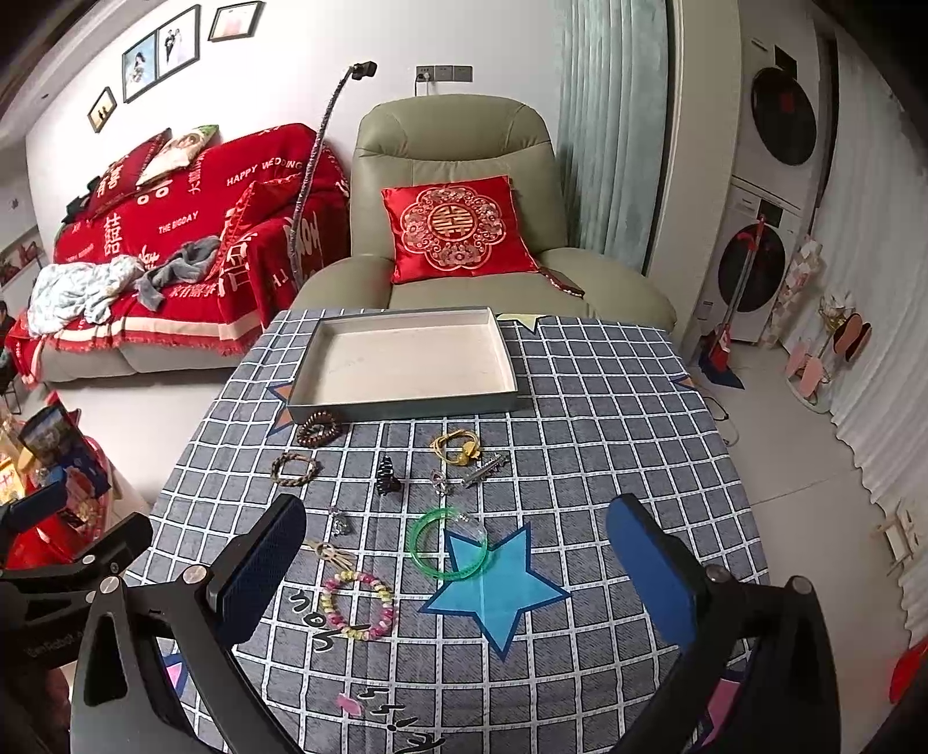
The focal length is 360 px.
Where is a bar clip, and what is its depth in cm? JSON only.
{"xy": [486, 468], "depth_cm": 38.7}
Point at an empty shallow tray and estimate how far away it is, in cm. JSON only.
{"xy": [406, 406], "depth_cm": 42.8}
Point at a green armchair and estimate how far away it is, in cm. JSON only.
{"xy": [455, 130], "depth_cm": 99.9}
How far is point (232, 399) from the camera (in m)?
0.471
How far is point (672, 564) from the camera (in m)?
0.069
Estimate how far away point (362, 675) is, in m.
0.228
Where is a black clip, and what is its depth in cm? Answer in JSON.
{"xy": [386, 477], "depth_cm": 35.8}
